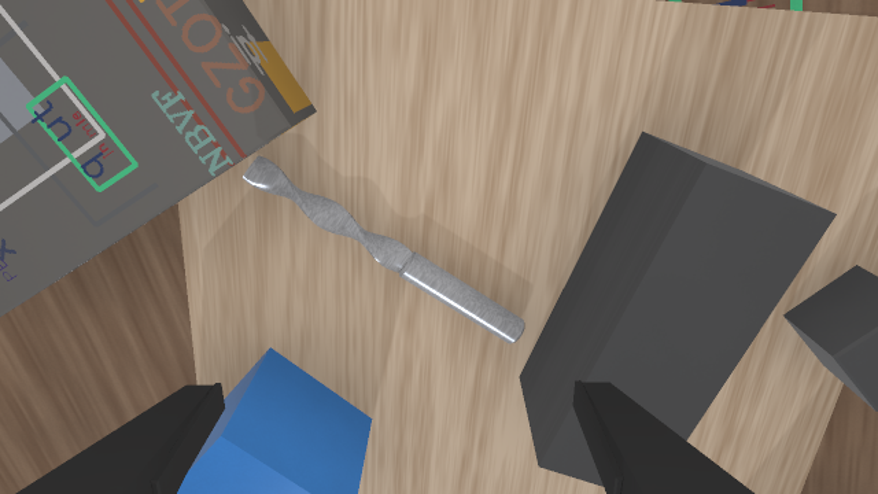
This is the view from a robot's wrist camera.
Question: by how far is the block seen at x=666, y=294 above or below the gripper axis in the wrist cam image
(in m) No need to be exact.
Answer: 0.02 up

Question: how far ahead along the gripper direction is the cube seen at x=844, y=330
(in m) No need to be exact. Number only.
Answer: 0.04

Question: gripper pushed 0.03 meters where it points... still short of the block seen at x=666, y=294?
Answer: no

